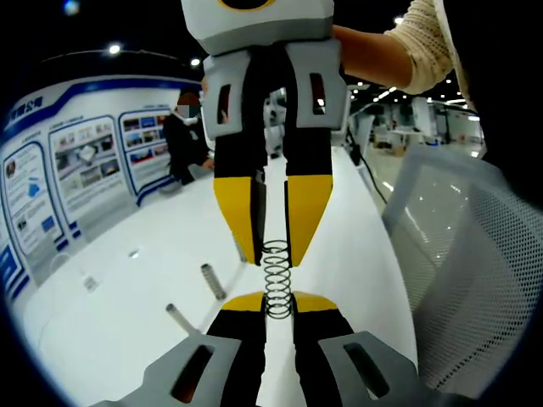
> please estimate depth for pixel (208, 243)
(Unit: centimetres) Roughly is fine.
37 cm
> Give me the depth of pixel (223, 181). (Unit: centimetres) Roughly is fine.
9 cm
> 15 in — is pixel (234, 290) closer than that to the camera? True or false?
true
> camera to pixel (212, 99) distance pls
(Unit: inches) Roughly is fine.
3 in
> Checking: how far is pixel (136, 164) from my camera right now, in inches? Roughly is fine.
69 in
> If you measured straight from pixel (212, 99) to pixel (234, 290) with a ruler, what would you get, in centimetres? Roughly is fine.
23 cm
